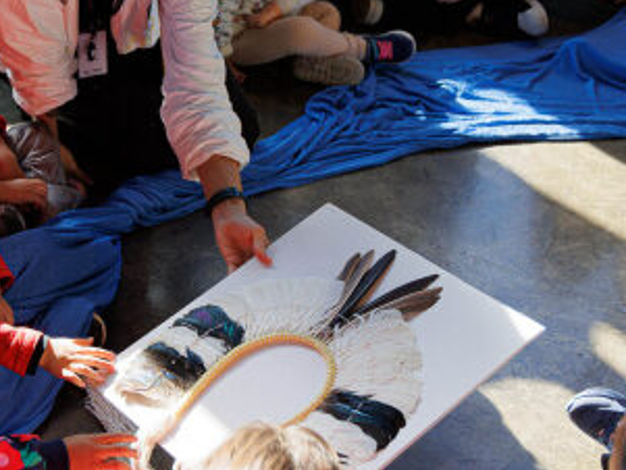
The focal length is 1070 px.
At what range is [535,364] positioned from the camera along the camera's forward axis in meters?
2.24

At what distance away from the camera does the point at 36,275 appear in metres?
2.13

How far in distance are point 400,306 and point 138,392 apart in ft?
1.63

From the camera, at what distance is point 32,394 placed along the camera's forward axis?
1.94 meters

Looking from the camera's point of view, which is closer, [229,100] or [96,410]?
[96,410]

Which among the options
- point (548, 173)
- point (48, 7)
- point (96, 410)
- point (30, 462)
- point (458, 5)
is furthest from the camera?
point (458, 5)

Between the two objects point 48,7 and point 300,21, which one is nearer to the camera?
point 48,7

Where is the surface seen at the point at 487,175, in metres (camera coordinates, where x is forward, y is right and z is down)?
(2.84, 0.45, -0.15)

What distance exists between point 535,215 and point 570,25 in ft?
3.85

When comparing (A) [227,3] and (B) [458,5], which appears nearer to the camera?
(A) [227,3]

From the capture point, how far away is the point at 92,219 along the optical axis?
7.84ft

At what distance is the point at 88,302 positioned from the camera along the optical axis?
7.02 ft

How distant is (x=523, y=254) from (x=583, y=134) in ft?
2.08

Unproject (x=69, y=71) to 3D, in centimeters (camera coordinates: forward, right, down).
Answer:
(244, -57, -38)

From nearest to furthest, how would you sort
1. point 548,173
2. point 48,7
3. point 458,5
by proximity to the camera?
point 48,7, point 548,173, point 458,5

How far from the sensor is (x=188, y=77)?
91.2 inches

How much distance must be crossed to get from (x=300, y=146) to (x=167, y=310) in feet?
2.47

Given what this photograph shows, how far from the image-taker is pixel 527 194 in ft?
9.13

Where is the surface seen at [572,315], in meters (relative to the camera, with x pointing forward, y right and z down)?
(2.40, 0.56, 0.17)

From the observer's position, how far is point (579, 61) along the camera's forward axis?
3.36m

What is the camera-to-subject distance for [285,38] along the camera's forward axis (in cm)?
310

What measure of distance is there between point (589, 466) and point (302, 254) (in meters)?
0.65

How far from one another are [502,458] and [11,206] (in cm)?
115
